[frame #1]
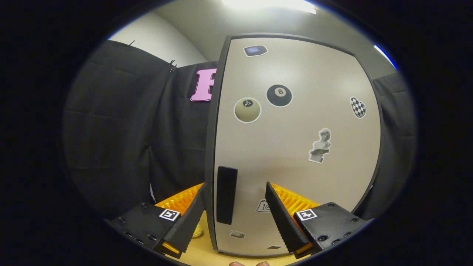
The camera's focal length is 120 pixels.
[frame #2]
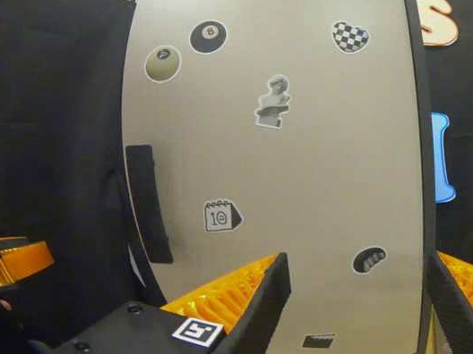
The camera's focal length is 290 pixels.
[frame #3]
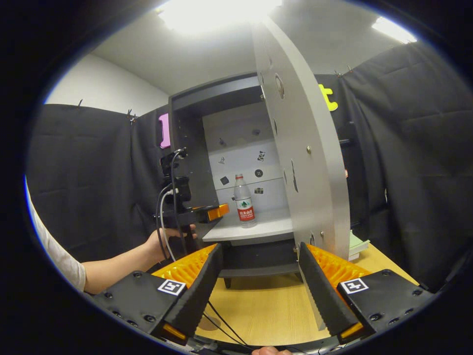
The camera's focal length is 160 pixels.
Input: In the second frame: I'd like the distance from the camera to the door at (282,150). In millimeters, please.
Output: Maybe 299 mm.
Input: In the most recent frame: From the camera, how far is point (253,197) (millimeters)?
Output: The depth is 655 mm.
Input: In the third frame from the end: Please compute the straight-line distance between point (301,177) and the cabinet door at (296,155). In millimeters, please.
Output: Approximately 45 mm.
